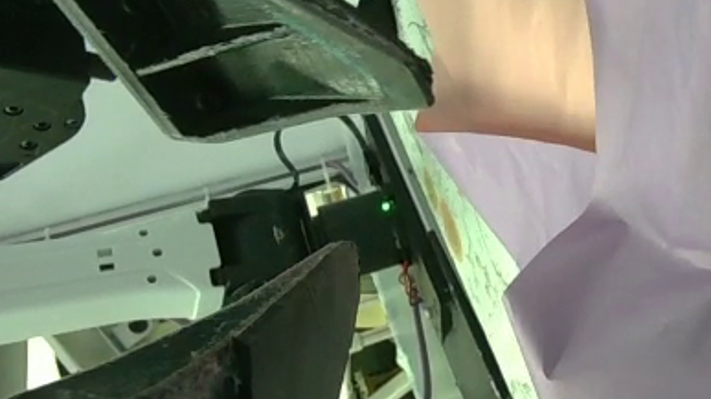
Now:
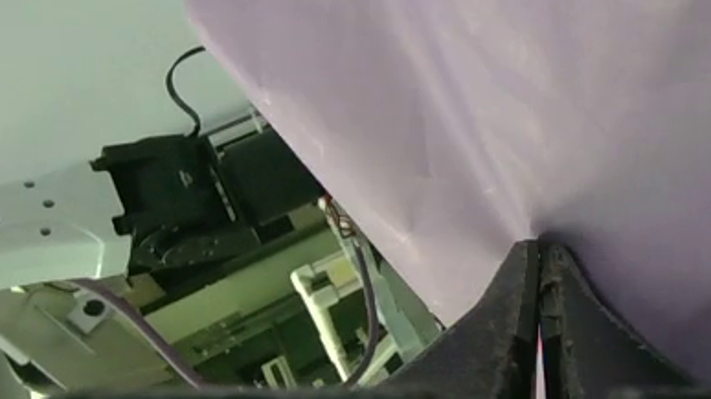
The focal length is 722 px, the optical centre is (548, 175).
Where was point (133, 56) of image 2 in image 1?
hidden
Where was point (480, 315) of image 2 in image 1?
on the gripper
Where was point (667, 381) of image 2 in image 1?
on the gripper
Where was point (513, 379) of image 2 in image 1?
on the gripper
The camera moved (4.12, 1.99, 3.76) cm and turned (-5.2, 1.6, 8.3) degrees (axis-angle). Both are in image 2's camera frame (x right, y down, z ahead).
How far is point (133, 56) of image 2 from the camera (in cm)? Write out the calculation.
Same point in image 1: hidden, so can't triangulate
Depth by eye ≈ 73.9 cm
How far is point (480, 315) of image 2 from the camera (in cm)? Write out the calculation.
Same point in image 1: it moves with the camera, so can't triangulate
Depth by eye ≈ 10.3 cm
